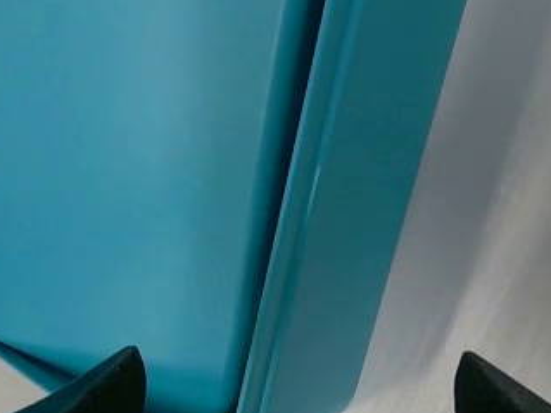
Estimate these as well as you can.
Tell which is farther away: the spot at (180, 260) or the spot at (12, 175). spot at (12, 175)
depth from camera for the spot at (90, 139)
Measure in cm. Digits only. 16.8
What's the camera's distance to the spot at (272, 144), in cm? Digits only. 14.2
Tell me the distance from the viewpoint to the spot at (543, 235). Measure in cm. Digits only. 17.2
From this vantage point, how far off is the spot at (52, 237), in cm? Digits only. 18.2
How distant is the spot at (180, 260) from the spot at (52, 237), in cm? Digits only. 4.4
